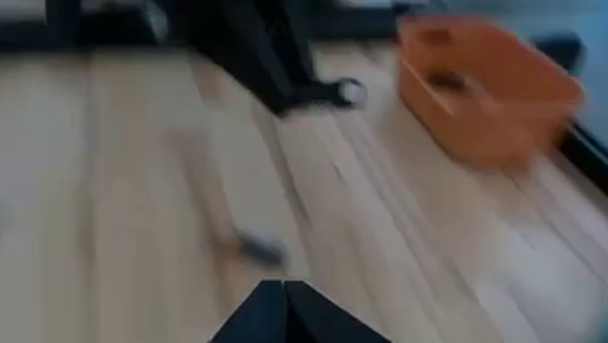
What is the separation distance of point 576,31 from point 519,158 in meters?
2.94

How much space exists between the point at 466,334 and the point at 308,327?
10.09 inches

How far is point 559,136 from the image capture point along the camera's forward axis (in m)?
0.47

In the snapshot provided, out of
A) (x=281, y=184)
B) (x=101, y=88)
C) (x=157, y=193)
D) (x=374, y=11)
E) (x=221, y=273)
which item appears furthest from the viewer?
(x=374, y=11)

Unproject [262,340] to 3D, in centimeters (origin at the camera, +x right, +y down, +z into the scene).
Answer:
(-0.6, 2.5, 7.4)

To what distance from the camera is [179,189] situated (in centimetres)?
37.0

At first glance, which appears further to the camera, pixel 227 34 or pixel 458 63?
pixel 458 63

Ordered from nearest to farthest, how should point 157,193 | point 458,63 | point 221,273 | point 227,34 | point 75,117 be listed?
point 227,34
point 221,273
point 157,193
point 75,117
point 458,63

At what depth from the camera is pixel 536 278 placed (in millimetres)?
352

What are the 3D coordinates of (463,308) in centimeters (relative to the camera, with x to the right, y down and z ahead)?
(9.5, 8.3, 32.3)

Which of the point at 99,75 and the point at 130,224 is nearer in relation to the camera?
the point at 130,224

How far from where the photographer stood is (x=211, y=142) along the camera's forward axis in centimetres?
41.9

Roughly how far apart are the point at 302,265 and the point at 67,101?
0.26 metres

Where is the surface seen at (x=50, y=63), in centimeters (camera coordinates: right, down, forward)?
(-24.8, -10.7, 48.6)

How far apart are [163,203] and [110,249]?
0.05m

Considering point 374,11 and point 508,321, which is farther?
point 374,11

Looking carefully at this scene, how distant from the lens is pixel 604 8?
3301mm

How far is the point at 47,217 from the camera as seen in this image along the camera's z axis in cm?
32.8

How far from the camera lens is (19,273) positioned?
0.29 metres

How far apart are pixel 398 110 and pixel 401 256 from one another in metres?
0.18

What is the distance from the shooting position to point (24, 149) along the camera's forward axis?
38.1 centimetres

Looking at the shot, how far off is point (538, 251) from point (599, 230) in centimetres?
5.8

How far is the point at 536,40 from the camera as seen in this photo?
0.54 meters
